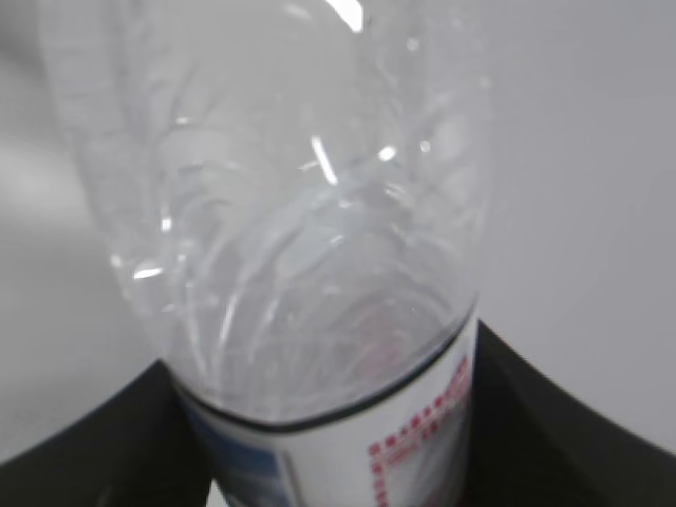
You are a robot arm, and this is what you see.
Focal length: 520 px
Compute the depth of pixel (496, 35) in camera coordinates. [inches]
13.9
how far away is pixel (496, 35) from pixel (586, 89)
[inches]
2.8
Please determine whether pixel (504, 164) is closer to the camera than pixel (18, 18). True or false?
False
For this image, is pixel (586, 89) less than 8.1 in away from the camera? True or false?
False
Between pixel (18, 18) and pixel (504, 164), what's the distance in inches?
10.8
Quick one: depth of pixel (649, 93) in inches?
12.2
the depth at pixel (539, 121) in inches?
13.3
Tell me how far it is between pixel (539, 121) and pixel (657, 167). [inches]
2.9
